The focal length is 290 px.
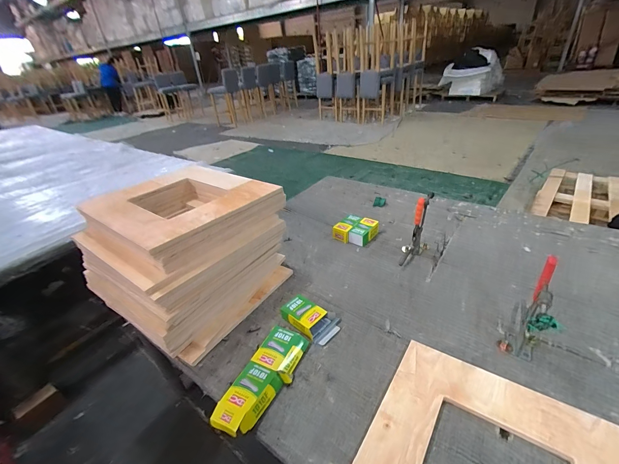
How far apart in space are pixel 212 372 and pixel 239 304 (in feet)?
0.63

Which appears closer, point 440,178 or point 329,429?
point 329,429

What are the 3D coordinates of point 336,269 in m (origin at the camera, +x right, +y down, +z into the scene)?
(0.090, 0.127, 0.986)

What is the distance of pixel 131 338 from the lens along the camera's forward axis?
1.51m

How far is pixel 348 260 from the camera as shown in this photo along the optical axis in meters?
1.02

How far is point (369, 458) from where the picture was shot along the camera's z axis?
51.5 cm

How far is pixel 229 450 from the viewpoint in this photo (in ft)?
3.34

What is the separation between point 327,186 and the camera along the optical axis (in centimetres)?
156.6

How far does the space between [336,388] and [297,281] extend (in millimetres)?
369

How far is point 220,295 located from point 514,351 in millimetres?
721

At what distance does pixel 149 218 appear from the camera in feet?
2.43

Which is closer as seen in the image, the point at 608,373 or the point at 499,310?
the point at 608,373

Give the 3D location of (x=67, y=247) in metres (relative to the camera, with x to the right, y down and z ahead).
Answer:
(-0.931, 0.062, 1.129)

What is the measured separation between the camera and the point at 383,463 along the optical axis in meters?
0.51

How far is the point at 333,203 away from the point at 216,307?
79.2 cm

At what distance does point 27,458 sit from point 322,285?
125.8 centimetres

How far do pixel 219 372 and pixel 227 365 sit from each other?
0.076 feet

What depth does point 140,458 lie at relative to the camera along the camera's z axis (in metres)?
1.03

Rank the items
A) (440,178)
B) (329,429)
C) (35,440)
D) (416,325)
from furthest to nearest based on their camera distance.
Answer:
(440,178), (35,440), (416,325), (329,429)

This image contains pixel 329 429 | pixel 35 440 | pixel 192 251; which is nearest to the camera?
pixel 329 429

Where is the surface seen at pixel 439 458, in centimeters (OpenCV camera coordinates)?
(23.0, 40.1, 51.9)

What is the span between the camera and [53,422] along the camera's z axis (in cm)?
117.3

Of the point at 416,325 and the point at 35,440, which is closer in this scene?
the point at 416,325
